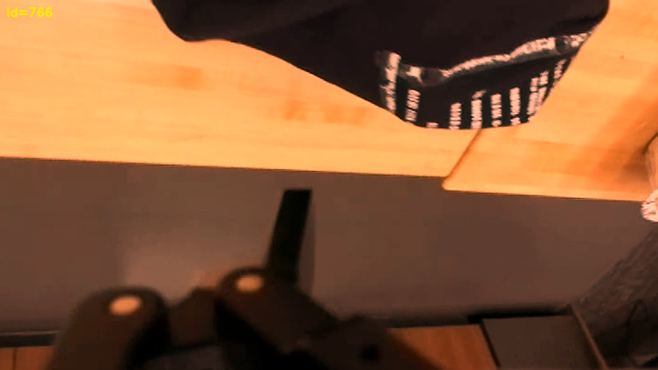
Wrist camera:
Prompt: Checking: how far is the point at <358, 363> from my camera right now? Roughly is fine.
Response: ~9 cm.

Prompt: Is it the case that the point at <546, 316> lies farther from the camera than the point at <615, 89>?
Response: Yep.

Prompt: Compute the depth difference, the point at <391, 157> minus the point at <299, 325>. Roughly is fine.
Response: ~60 cm.

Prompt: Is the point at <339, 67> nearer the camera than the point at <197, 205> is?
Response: Yep.

